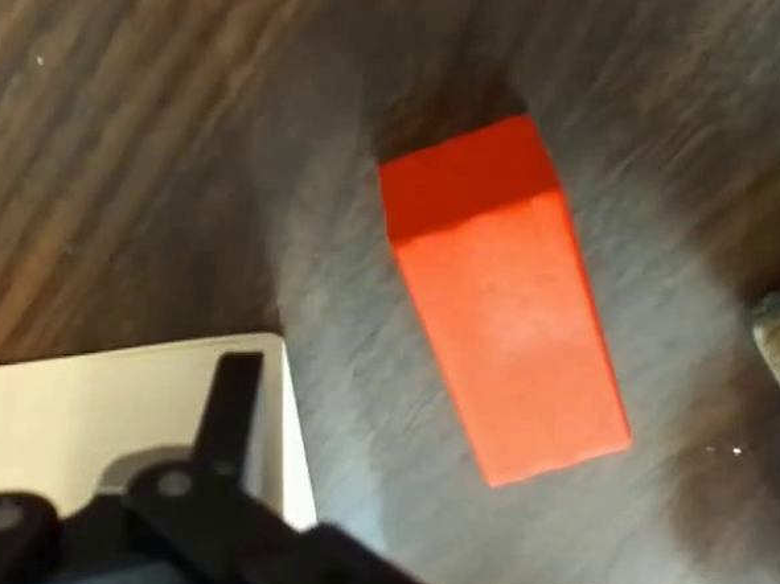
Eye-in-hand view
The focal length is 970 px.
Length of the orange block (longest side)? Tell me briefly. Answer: I'd guess 6.4 cm.
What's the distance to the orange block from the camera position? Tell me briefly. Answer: That's 15.6 cm.
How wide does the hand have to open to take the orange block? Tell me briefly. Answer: Best guess: 2.7 cm.
